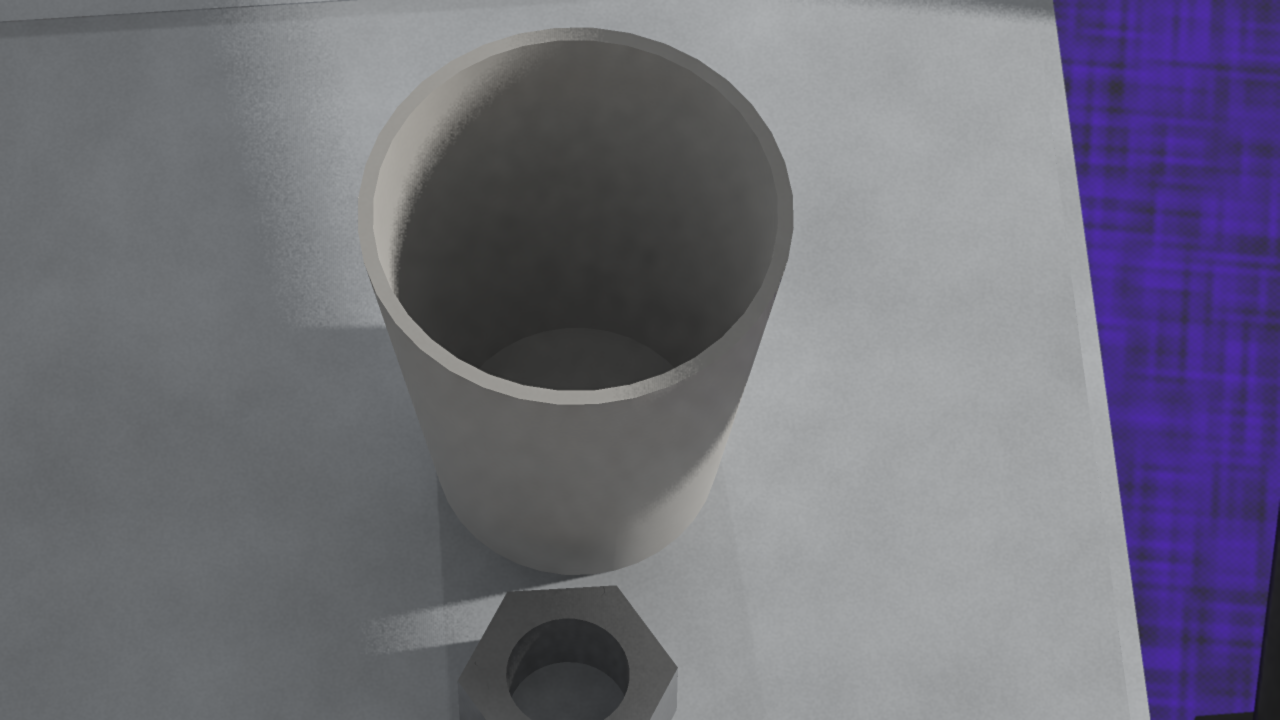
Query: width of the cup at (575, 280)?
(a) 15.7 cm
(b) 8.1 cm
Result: b
